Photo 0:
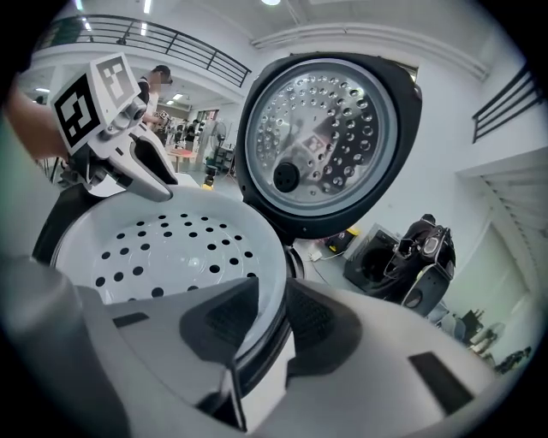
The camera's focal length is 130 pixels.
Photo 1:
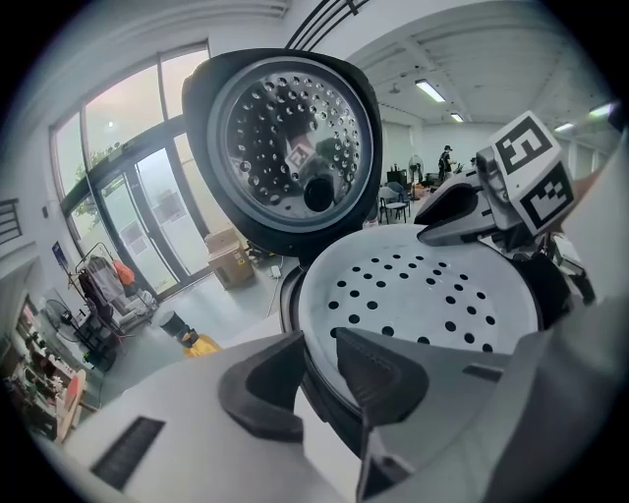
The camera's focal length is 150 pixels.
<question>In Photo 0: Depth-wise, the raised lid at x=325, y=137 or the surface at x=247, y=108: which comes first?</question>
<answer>Pretty sure it's the raised lid at x=325, y=137.</answer>
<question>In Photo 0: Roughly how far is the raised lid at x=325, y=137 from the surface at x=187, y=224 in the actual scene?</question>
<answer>The distance is about 8.7 inches.</answer>
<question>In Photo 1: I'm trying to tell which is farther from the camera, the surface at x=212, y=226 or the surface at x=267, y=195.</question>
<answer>The surface at x=212, y=226 is deeper.</answer>
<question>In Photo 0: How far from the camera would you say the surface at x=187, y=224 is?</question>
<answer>About 6.4 inches from the camera.</answer>
